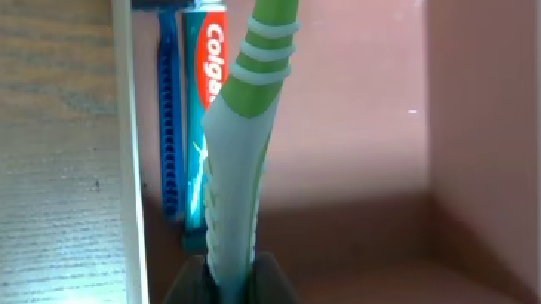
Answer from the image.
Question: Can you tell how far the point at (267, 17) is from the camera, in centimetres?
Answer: 7.1 centimeters.

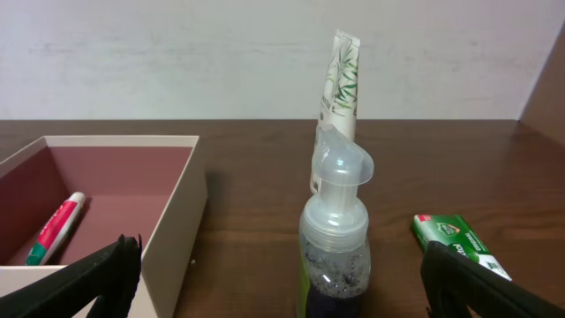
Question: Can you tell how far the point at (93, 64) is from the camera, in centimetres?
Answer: 55.2 centimeters.

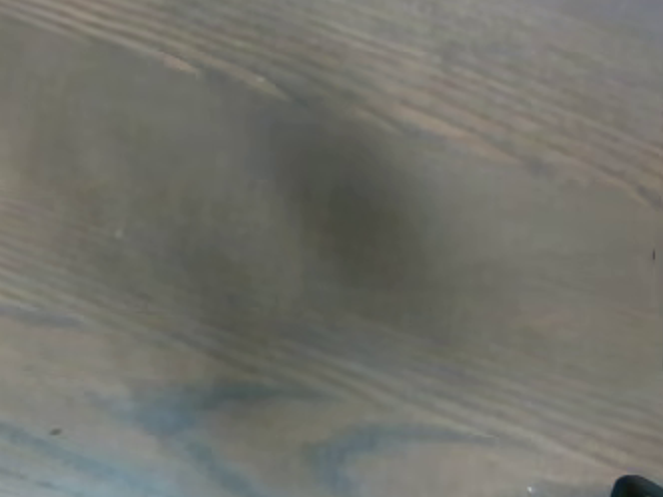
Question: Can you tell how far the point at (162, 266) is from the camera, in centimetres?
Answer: 37.6 centimeters.

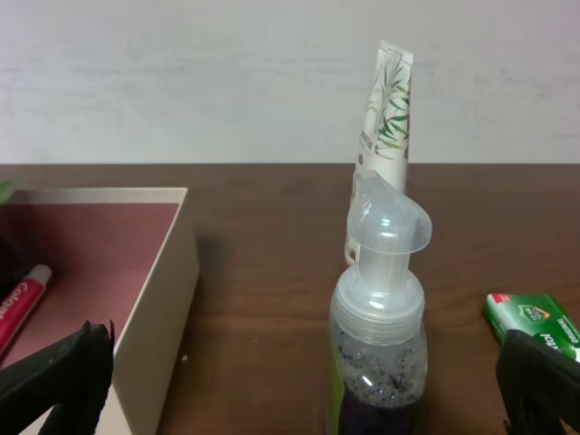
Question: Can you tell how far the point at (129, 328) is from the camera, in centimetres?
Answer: 20.5 centimeters.

